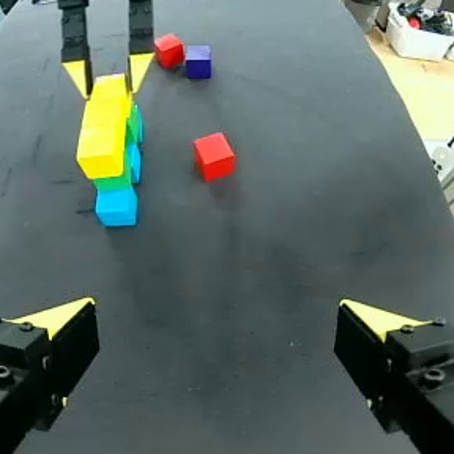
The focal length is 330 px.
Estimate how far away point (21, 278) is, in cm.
27.1
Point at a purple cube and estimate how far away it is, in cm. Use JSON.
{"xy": [197, 54], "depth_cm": 38.5}
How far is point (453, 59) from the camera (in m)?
1.631
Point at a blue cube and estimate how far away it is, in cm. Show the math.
Position in the image: (114, 204)
Edges: (95, 207), (136, 207)
Size in the image = 136 - 95 = 41 px
True size ≈ 3.7 cm
Distance from the camera = focal length × true size / size in the image = 330 × 3.7 / 41 = 29.8 cm
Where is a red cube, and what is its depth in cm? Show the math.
Position in the image: (212, 152)
Edges: (204, 138), (223, 176)
Size in the image = √((223 - 204)² + (176 - 138)²) = 42 px
True size ≈ 4.0 cm
Distance from the camera = focal length × true size / size in the image = 330 × 4.0 / 42 = 31.4 cm
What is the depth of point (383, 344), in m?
0.070
